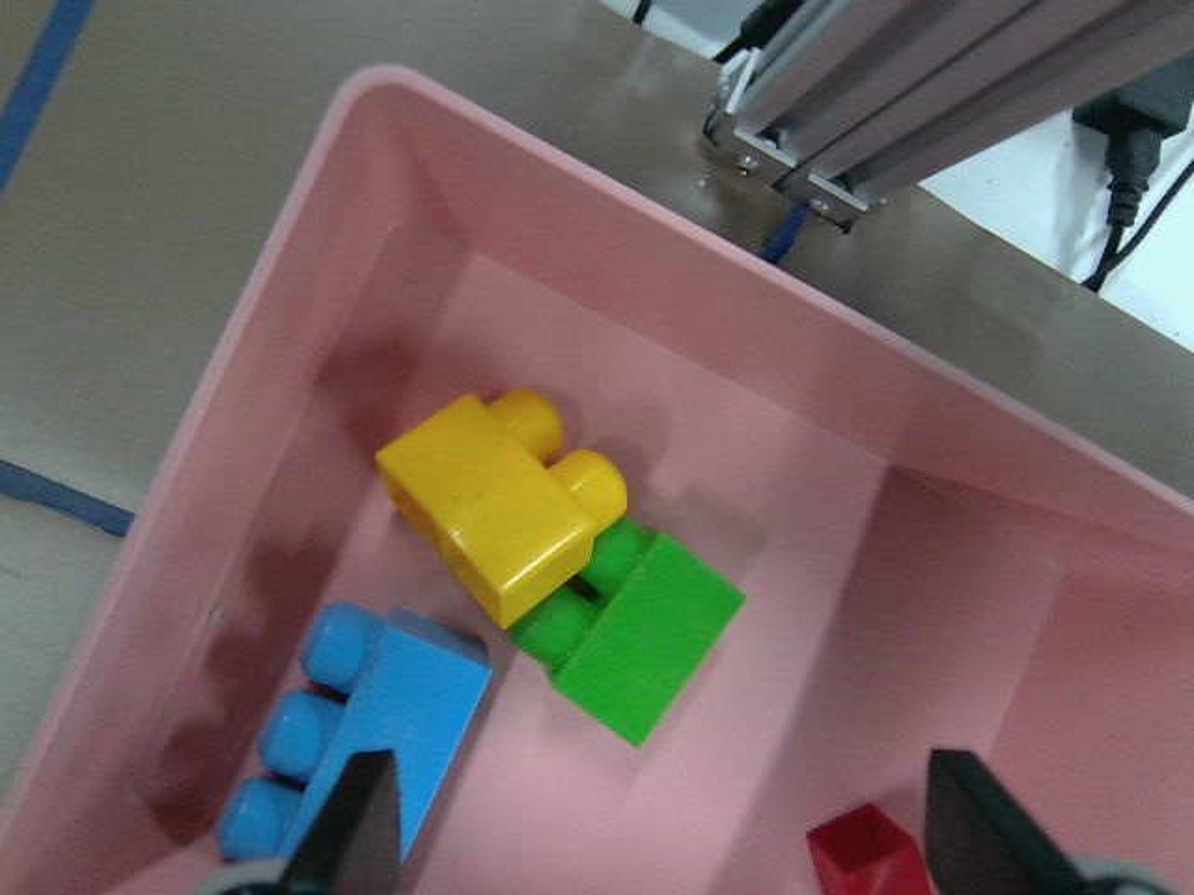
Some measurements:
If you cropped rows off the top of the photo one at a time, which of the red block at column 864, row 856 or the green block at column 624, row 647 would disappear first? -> The green block
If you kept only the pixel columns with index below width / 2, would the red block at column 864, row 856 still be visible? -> No
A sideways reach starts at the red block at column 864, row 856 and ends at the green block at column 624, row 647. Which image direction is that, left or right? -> Left
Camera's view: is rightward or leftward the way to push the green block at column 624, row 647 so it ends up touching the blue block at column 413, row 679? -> Leftward
